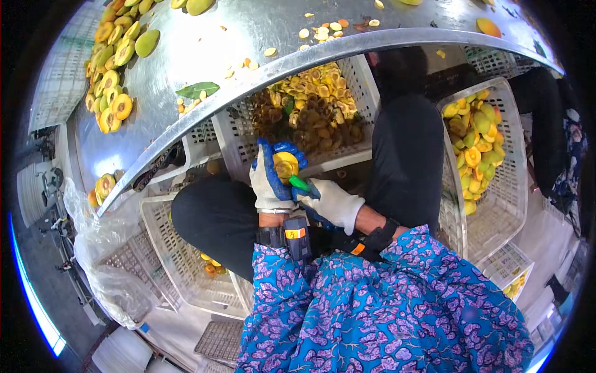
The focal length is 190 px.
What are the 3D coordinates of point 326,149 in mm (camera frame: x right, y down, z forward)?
(68, -137, 531)

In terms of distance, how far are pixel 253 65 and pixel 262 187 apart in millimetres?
192

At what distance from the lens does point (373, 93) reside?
1.029ft

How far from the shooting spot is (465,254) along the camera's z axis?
1.307ft

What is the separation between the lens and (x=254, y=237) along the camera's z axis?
0.317 m

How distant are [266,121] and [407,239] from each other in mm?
515

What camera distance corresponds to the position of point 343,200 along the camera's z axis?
0.965ft

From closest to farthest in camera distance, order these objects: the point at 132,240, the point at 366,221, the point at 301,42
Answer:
the point at 301,42 < the point at 366,221 < the point at 132,240

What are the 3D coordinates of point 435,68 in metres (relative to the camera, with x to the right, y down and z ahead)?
(0.499, -0.483, 0.458)

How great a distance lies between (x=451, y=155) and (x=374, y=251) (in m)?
0.283

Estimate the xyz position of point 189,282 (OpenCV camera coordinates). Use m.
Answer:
(-0.526, 0.394, 0.712)

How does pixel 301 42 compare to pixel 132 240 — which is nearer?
pixel 301 42

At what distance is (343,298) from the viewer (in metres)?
0.224

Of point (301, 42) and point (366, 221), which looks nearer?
point (301, 42)

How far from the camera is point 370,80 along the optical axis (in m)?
0.305

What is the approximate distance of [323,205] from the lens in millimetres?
298

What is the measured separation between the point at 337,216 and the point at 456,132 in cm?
46.0

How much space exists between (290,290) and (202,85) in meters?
0.359

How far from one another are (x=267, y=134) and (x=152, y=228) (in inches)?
21.96

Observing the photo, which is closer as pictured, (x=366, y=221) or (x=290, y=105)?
(x=366, y=221)

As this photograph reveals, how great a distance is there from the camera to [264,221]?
0.317m

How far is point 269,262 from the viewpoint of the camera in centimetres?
29.8

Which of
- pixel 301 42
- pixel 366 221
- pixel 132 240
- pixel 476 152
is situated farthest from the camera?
pixel 132 240
